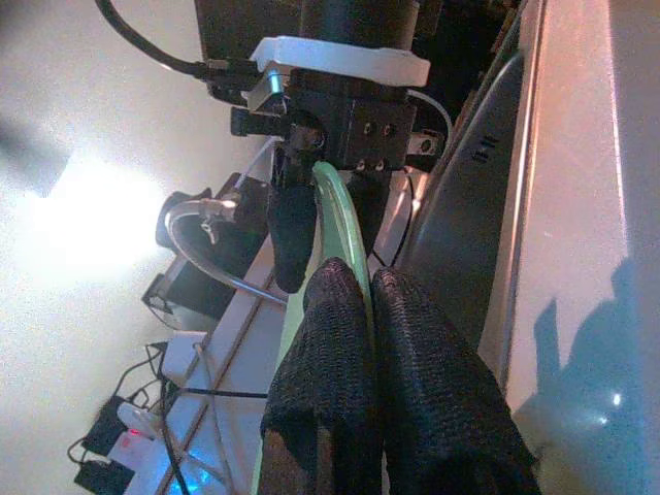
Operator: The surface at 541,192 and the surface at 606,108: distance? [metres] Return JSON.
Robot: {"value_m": 0.045}
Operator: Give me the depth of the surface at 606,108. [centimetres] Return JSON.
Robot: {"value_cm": 18.8}
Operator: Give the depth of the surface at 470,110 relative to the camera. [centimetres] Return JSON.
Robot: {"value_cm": 52.6}
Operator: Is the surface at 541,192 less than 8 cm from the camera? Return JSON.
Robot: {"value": false}
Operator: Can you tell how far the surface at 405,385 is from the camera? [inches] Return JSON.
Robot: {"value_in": 2.5}
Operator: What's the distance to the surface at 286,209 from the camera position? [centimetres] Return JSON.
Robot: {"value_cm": 17.7}
